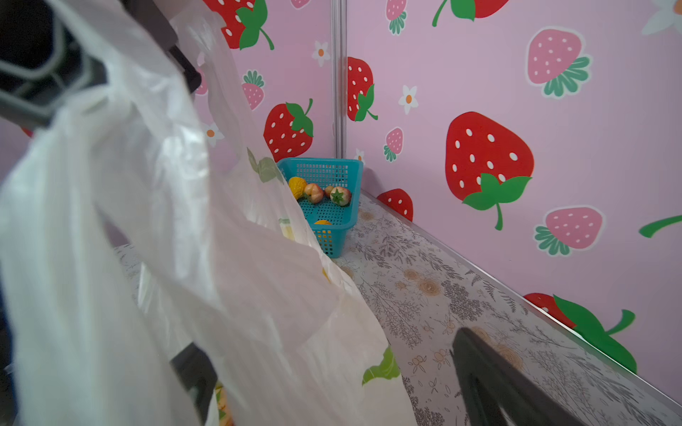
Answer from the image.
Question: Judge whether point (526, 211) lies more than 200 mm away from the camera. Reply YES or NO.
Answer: YES

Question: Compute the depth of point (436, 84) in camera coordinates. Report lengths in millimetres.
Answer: 517 mm

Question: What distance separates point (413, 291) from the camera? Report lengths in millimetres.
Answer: 460 mm

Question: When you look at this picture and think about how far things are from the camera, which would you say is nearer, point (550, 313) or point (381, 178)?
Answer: point (550, 313)

